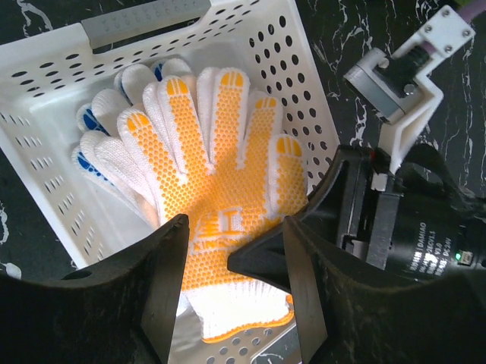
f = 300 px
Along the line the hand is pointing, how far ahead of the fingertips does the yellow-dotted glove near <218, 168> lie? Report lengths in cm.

8.5

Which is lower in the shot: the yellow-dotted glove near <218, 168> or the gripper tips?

The gripper tips

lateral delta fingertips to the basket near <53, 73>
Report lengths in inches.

4.6 to the left

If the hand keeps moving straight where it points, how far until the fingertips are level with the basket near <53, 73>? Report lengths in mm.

92

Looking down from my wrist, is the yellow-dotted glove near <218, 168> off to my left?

Yes

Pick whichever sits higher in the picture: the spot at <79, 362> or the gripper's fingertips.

The gripper's fingertips

